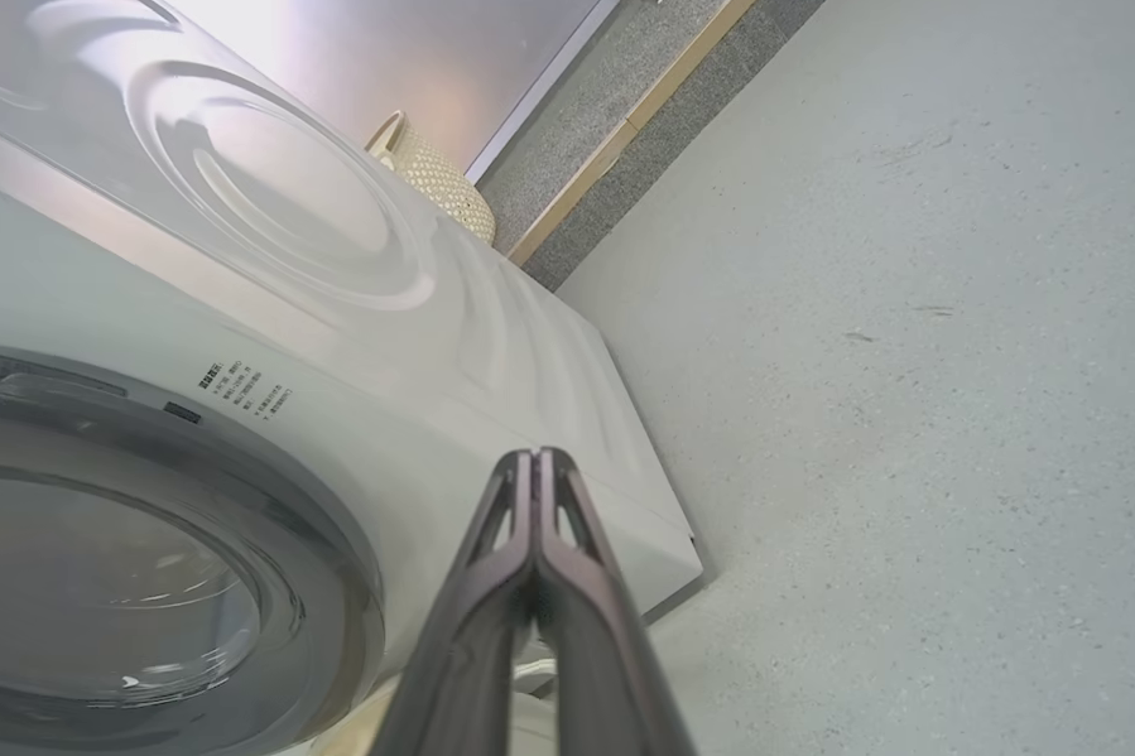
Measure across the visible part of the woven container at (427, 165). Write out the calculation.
Real size ≈ 24.5 cm
Edges: (380, 127), (493, 218)
Size in the image = √((493 − 380)² + (218 − 127)²) = 145 px
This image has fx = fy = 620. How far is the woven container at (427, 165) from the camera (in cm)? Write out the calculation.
Depth = focal length × real size / size in the image = 620 × 24.5 / 145 = 104.8 cm
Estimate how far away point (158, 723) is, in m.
0.571
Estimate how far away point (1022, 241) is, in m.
0.557
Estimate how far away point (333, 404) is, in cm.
41.1
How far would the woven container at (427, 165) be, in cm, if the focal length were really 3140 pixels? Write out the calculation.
Depth = focal length × real size / size in the image = 3140 × 24.5 / 145 = 530.6 cm
